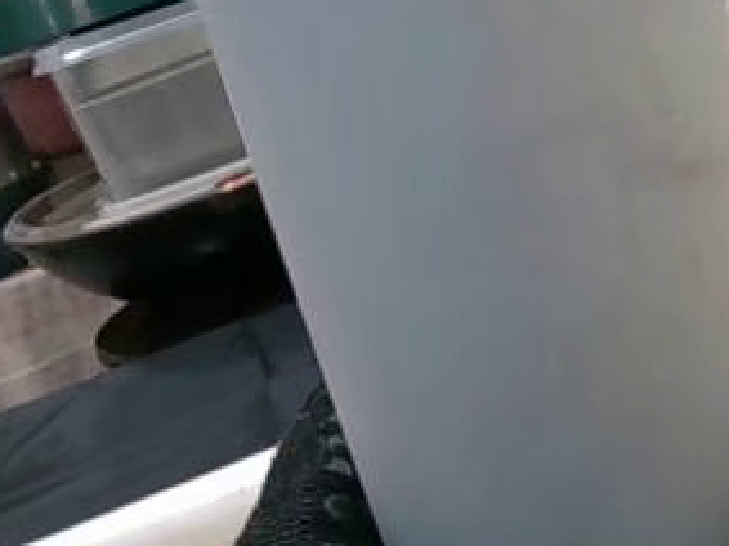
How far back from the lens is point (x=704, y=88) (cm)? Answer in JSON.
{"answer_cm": 5.9}
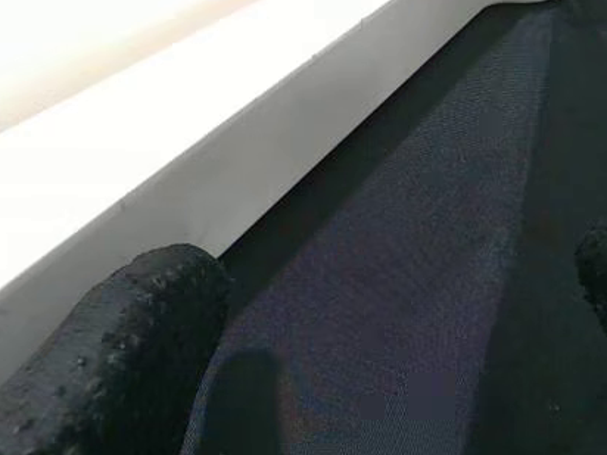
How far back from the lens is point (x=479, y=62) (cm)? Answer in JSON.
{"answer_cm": 21.4}
